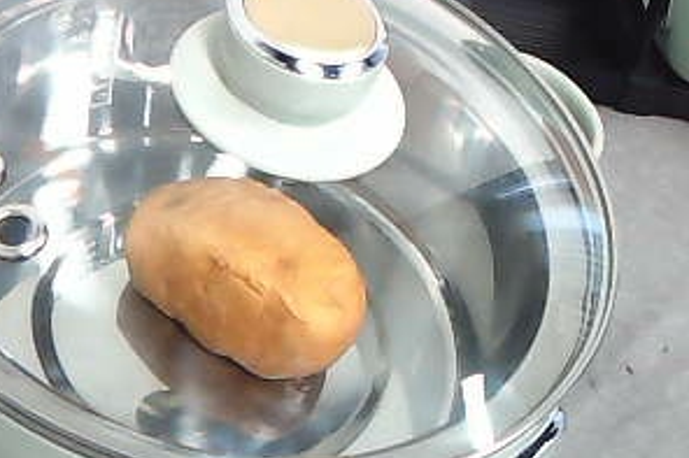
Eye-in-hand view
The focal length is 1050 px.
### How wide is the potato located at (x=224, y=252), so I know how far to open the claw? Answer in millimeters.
60

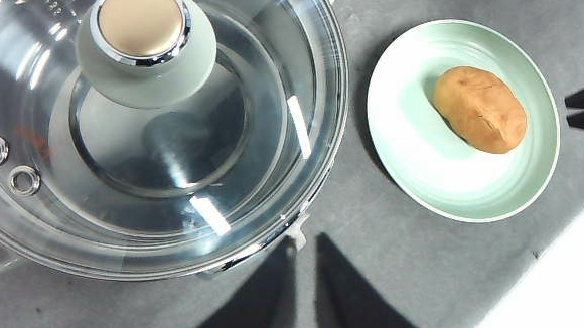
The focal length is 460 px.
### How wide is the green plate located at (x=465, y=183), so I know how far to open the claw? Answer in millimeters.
206

